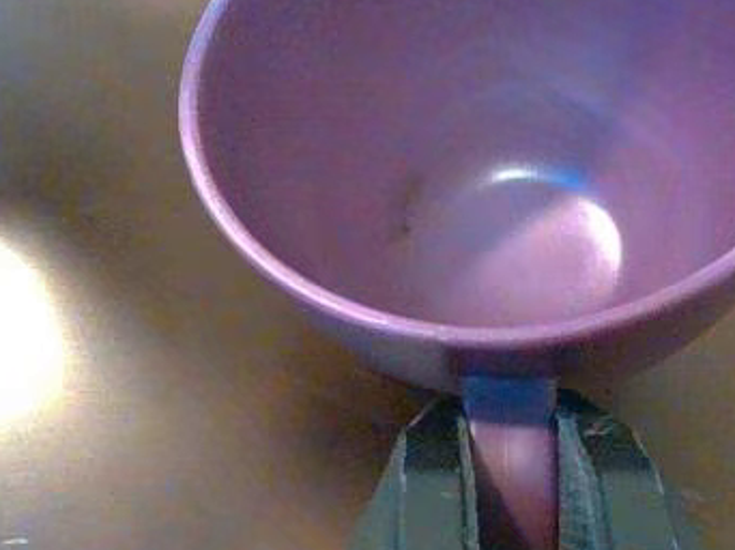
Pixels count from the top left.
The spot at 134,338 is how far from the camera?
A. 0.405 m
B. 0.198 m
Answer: B.
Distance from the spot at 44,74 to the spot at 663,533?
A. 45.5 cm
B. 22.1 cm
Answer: B.
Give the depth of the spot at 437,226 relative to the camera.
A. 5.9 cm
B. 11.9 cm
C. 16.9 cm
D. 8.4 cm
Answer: C.
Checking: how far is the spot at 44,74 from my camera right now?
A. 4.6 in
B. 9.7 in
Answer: B.
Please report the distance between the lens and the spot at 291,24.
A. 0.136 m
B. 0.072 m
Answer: A.
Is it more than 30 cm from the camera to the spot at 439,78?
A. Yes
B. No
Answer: B.
